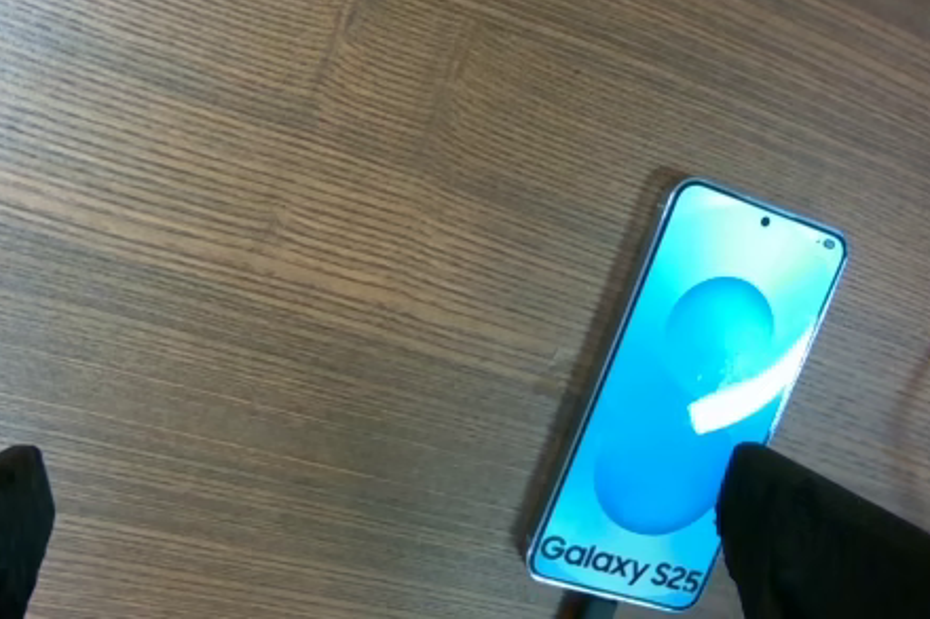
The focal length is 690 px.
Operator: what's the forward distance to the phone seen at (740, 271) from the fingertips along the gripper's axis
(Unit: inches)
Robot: 5.2 in
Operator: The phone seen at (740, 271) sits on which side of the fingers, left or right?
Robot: right
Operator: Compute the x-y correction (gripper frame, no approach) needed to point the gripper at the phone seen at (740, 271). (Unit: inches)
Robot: right by 4.7 in, then down by 1.5 in
